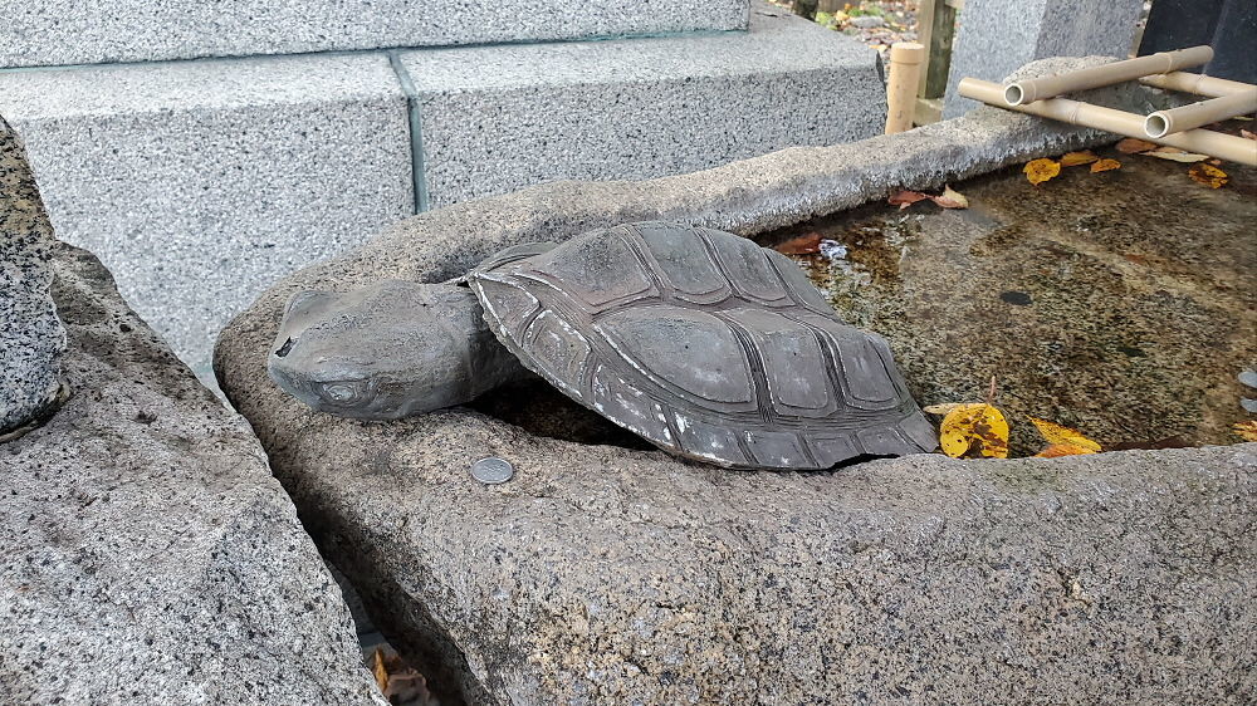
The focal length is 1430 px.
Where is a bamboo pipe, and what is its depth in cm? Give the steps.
Pixel: (1106, 74)
Opposite edges: (1003, 97), (1212, 52)
Size in pixels = √((1212 - 1003)² + (97 - 52)²) = 214 px
Real size ≈ 27.0 cm
Depth = focal length × real size / size in pixels = 1430 × 27.0 / 214 = 180.4 cm
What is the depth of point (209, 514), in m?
0.983
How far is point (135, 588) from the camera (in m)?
0.926
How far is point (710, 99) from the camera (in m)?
1.893
